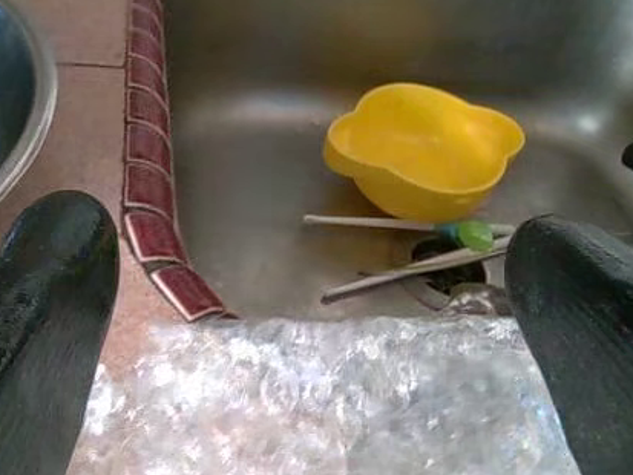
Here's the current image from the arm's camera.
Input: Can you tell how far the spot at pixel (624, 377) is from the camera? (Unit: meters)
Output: 0.07 meters
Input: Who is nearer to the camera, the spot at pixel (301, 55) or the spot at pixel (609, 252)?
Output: The spot at pixel (609, 252)
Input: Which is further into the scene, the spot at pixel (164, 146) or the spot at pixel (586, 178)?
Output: The spot at pixel (586, 178)
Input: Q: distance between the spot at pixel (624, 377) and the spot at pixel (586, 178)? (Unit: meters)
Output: 0.48 meters
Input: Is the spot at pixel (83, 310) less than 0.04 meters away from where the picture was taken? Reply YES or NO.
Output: NO
